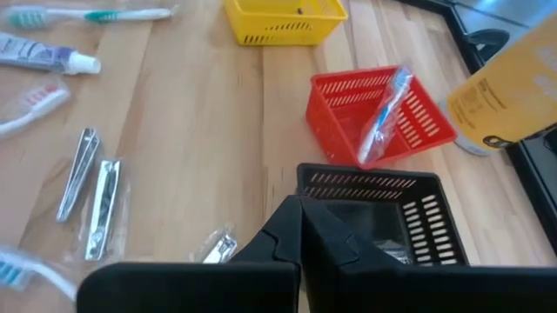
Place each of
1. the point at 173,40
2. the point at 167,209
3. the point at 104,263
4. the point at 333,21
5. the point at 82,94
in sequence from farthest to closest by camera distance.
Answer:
the point at 333,21 > the point at 173,40 > the point at 82,94 > the point at 167,209 > the point at 104,263

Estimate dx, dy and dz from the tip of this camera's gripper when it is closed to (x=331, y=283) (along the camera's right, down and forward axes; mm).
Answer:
(2, 9, -47)

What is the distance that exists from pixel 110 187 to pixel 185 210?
0.210 ft

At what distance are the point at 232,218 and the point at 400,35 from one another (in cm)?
44.6

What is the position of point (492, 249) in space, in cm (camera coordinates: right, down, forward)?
(25.7, 10.9, 33.3)

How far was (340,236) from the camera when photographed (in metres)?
0.07

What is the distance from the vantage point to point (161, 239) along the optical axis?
234 mm

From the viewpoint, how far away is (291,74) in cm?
37.0

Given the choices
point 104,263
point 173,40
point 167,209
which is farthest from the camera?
point 173,40

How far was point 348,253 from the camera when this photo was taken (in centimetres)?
6.3

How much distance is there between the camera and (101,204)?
22.7 cm

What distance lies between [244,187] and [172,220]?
0.237ft

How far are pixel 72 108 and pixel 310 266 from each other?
0.28 meters

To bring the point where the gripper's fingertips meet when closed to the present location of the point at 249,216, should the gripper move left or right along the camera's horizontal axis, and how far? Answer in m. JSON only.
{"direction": "left", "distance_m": 0.035}

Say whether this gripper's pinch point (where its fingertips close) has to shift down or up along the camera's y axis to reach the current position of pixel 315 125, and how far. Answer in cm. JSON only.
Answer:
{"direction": "up", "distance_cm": 5.5}

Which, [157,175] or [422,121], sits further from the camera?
[422,121]

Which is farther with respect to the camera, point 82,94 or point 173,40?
point 173,40

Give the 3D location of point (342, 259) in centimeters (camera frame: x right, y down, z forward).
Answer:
(1.4, 2.2, 6.1)

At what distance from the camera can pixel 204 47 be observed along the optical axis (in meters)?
0.35

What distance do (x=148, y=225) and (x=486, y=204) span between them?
0.40 metres

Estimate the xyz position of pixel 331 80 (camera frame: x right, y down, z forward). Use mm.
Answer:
(60, -85, 309)

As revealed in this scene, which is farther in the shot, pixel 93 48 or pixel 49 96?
pixel 93 48

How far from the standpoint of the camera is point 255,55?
0.37 m

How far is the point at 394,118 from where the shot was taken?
308 millimetres

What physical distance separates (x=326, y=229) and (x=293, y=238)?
10 millimetres

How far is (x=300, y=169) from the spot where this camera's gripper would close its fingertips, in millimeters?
133

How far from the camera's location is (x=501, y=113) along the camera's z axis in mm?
344
